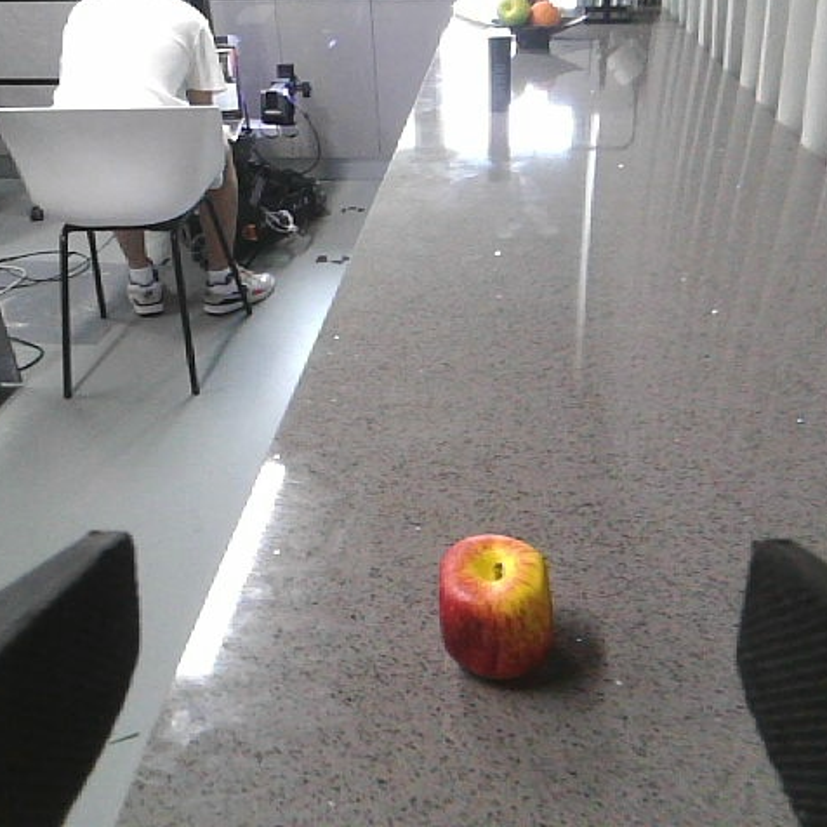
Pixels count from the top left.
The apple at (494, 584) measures 6.1 cm across.
